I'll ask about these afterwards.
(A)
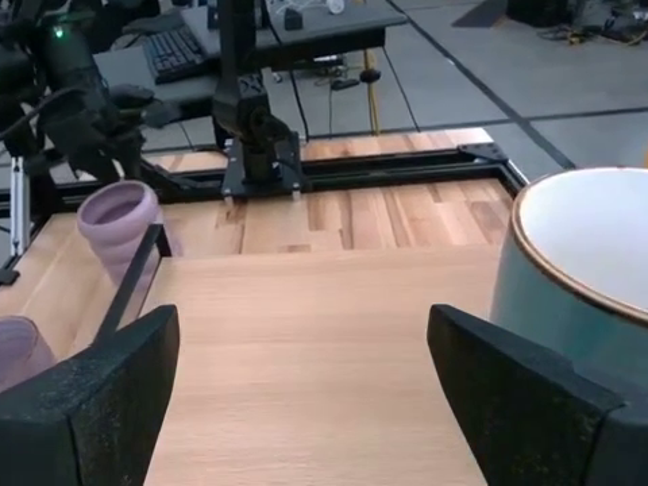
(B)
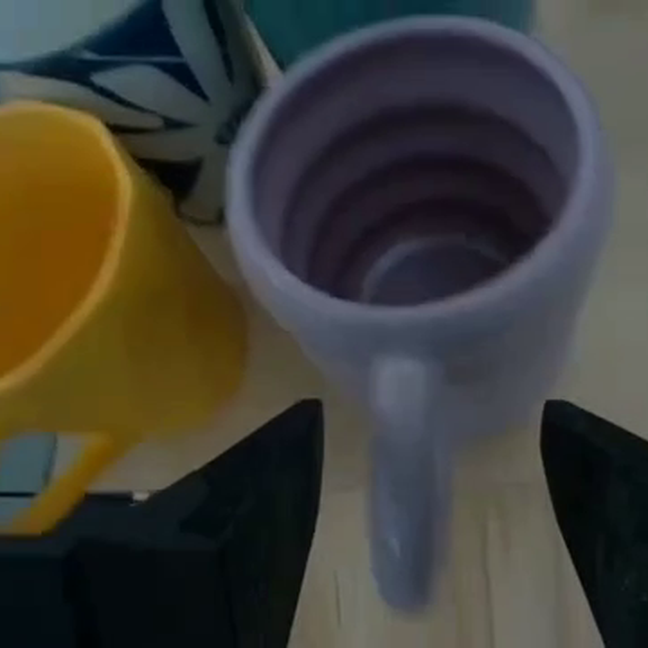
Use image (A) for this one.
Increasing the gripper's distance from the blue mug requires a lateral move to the left.
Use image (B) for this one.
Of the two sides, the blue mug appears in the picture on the left.
